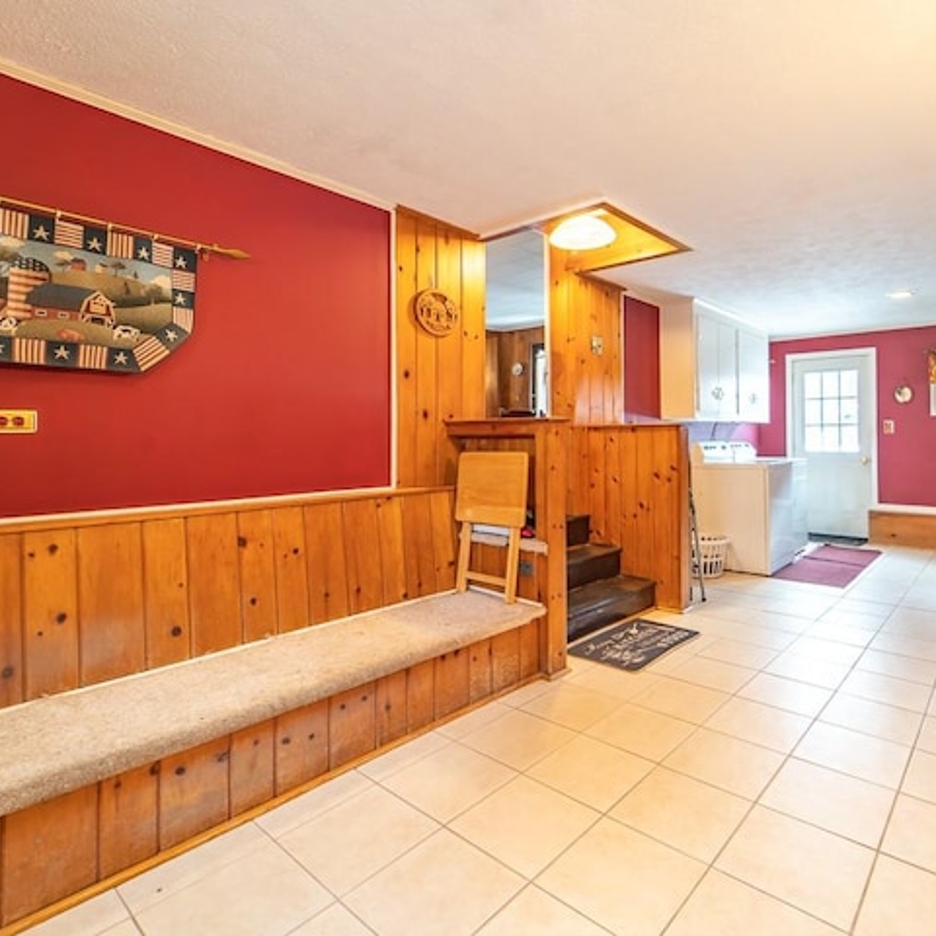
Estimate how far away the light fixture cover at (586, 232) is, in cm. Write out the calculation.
Edges: (548, 239), (613, 228)
Physical size ≈ 37.3 cm
Size in the image = sqrt((613 - 548)^2 + (239 - 228)^2) = 66 px
Focal length ≈ 590 px
Depth = focal length * physical size / size in the image = 590 * 37.3 / 66 = 333.4 cm
